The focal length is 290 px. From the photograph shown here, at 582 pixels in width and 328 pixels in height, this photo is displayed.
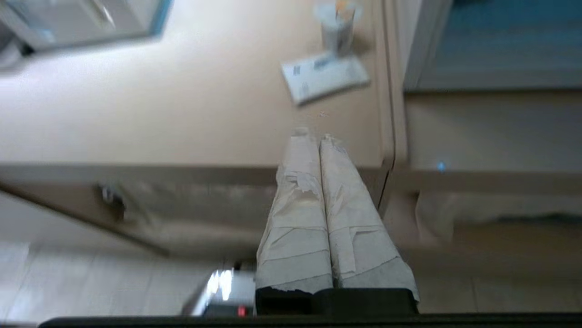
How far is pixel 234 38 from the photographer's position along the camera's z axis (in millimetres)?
560

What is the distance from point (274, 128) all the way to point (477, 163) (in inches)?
10.92

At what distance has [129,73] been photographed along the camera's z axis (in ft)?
1.841

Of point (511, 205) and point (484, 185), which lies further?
point (511, 205)

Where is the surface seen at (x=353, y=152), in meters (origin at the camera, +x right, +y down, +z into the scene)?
(0.083, -0.019, 0.410)

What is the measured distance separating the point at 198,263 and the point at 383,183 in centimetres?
101.3

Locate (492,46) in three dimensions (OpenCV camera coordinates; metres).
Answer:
(0.263, -0.157, 0.388)

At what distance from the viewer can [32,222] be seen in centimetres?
91.1

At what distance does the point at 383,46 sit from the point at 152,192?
0.744 metres

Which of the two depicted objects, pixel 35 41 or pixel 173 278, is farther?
pixel 173 278

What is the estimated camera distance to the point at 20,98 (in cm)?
58.1

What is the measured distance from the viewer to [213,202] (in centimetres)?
86.0

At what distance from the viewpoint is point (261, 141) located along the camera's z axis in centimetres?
43.9

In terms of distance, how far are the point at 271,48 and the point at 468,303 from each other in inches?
43.36

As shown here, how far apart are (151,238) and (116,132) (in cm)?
63.2

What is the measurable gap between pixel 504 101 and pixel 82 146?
2.131 ft

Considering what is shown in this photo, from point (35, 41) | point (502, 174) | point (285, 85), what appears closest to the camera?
point (502, 174)

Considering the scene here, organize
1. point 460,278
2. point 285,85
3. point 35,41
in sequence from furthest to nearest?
point 460,278 → point 35,41 → point 285,85

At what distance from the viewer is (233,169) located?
17.18 inches

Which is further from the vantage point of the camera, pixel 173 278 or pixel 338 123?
pixel 173 278

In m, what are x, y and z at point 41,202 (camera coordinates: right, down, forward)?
(-0.627, 0.092, 0.737)

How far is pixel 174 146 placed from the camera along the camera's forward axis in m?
0.461

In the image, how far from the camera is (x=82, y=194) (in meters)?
0.849
